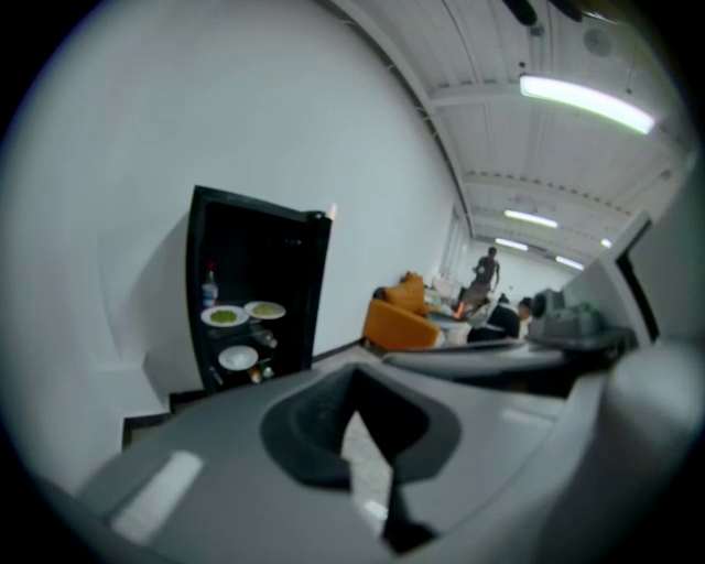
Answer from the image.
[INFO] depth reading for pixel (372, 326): 1536 mm
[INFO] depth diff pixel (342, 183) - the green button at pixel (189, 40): No green button in view
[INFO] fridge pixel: (296, 288)
